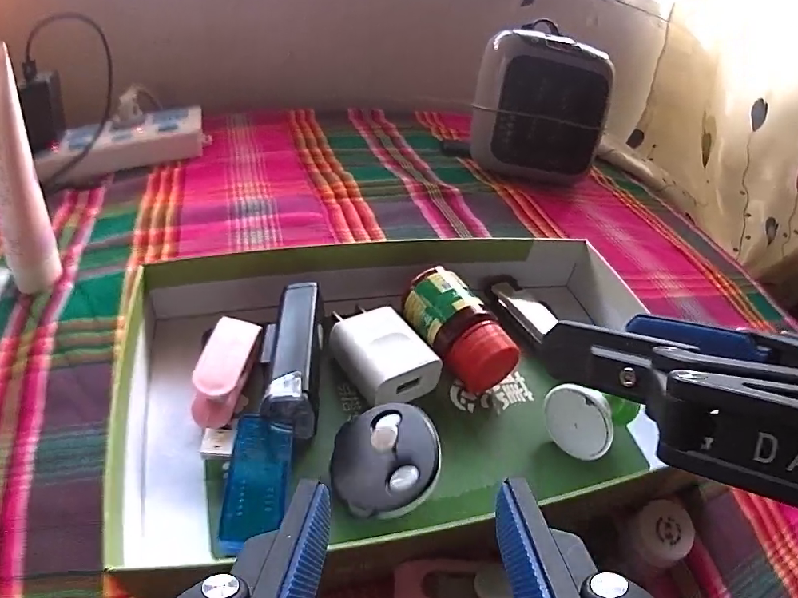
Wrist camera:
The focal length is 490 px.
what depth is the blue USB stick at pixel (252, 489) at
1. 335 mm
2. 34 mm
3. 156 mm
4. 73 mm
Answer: 3.
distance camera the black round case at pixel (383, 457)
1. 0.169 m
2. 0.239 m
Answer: 1.
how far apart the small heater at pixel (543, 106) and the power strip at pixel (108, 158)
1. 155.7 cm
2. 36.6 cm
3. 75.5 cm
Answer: 2.
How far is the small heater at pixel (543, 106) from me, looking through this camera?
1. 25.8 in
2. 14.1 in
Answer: 2.
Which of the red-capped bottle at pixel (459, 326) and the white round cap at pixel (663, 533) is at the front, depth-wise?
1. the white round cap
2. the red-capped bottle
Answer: 1.
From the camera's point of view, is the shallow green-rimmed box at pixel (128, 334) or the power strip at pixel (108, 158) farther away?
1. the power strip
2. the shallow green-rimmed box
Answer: 1.
